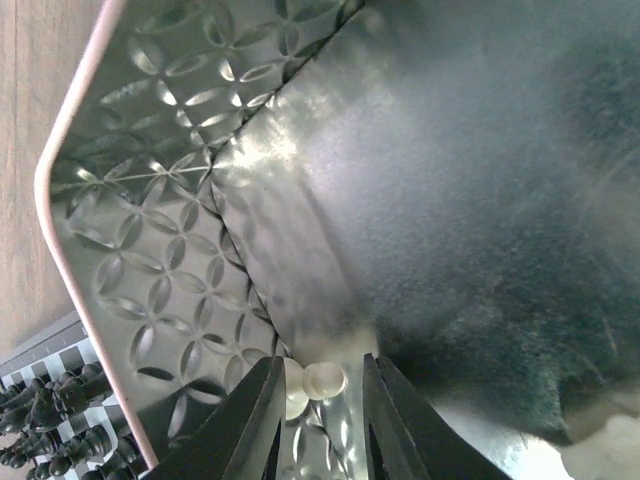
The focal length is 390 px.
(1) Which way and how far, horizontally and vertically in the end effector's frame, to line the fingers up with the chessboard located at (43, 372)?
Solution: Left 6.6 inches, down 3.9 inches
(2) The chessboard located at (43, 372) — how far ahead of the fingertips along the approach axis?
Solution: 4.0 inches
